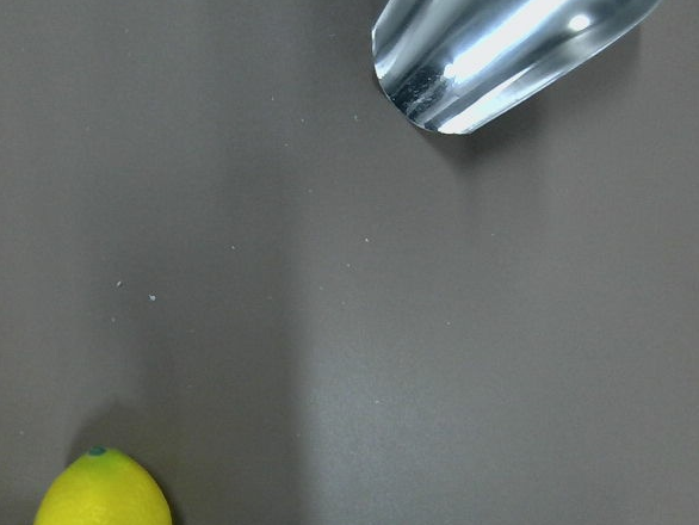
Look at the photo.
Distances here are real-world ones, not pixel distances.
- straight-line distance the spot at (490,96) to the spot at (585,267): 103 millimetres
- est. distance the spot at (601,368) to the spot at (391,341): 112 millimetres
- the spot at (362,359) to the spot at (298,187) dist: 98 millimetres
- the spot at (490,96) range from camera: 264 millimetres
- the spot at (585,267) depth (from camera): 291 millimetres
